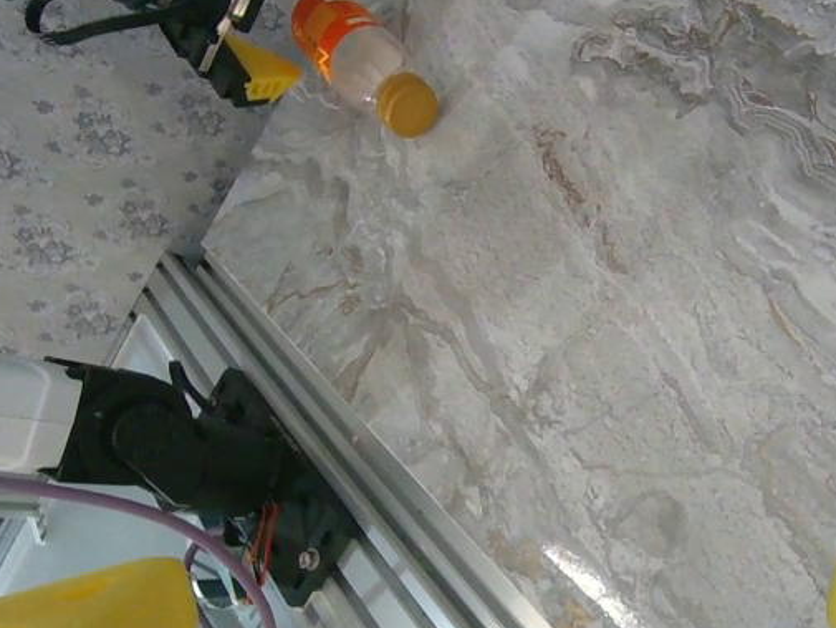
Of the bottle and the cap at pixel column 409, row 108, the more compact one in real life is the cap.
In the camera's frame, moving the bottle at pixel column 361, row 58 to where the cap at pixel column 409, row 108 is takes 36 millimeters right, 41 millimeters down and 17 millimeters back.
